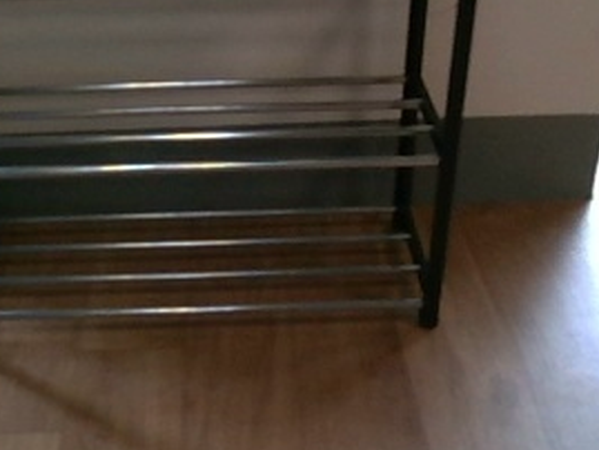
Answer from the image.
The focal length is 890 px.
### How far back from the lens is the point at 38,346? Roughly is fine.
87 centimetres.

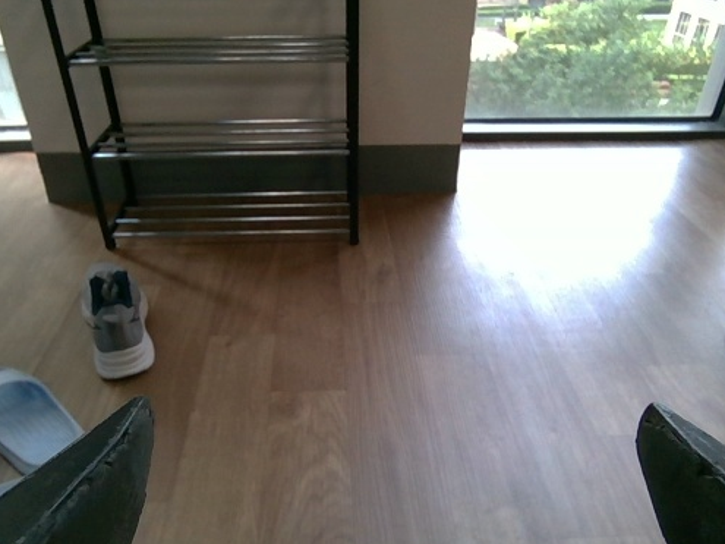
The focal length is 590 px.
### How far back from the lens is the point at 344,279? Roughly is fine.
106 centimetres.

